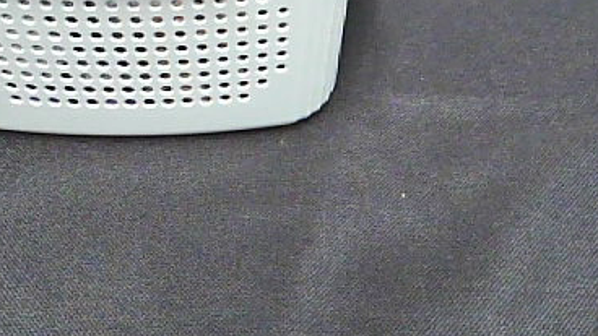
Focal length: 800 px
[INFO] the grey basket seen at (137, 28) left-right relation to gripper: left
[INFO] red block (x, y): Can't see any red block.
